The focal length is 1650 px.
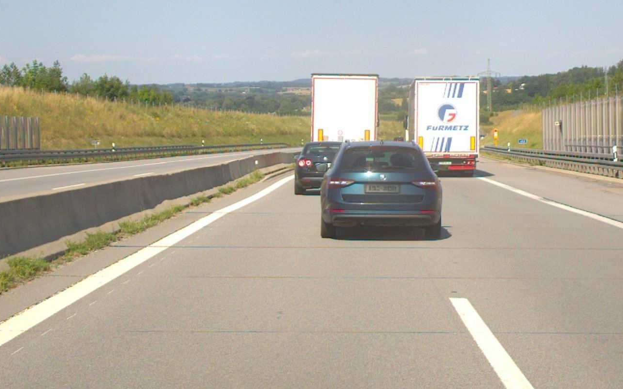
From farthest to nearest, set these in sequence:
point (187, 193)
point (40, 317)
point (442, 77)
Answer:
point (442, 77)
point (187, 193)
point (40, 317)

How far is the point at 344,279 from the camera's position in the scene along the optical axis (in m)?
17.6

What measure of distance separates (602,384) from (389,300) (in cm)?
519

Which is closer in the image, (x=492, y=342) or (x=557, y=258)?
(x=492, y=342)

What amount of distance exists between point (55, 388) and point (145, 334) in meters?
2.64

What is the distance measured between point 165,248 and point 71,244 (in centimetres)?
167

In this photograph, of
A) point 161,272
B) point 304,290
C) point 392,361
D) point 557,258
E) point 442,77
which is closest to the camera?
point 392,361

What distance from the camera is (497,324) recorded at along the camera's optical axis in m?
13.5

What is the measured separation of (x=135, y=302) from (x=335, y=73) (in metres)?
48.4

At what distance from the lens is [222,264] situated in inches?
757

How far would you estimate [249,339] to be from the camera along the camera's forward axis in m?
12.4

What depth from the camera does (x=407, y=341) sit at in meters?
12.2

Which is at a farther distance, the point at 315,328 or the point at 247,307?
the point at 247,307

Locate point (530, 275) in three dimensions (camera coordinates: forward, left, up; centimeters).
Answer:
(1814, -240, -89)

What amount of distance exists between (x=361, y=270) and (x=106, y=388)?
8.73m

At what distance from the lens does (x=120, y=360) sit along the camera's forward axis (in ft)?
36.8

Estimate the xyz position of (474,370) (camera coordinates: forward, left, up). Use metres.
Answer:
(10.75, -1.06, -1.14)

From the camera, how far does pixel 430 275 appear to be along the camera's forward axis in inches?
706

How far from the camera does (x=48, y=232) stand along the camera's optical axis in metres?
19.7

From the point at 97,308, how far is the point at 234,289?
2.20 meters

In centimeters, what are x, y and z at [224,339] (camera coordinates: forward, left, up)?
(1232, 64, -107)

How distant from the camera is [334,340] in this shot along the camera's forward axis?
1227 cm

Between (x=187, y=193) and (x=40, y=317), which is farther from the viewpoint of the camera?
(x=187, y=193)
